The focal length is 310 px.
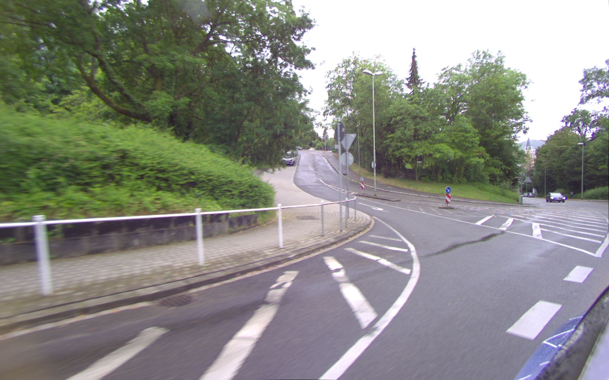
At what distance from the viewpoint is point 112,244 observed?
5.97m

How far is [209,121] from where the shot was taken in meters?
13.6

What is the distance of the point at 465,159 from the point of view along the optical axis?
119 feet

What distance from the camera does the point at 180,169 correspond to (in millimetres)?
7965

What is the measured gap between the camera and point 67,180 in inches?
238

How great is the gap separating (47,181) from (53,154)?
492 mm

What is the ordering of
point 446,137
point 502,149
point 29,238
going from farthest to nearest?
point 502,149 > point 446,137 > point 29,238

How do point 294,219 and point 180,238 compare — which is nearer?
point 180,238

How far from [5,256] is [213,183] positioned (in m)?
4.75

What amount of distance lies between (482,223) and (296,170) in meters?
39.9

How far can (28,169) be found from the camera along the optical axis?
5471 millimetres

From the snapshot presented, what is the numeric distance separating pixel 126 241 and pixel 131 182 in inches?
57.9

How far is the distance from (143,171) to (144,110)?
295 inches

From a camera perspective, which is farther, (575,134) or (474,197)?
(575,134)

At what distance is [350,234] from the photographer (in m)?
9.30

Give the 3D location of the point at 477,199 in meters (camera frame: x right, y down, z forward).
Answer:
(17.10, 1.19, 30.39)

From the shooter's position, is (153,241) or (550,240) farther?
(550,240)

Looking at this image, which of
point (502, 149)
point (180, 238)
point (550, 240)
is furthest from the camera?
point (502, 149)

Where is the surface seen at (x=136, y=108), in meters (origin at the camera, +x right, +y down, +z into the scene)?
(-6.95, -3.18, 13.38)

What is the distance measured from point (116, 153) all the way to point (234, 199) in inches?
147

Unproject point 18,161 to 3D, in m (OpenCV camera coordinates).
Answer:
(-4.80, -0.41, 5.36)

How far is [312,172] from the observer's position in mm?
48289

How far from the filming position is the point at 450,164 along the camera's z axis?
1471 inches
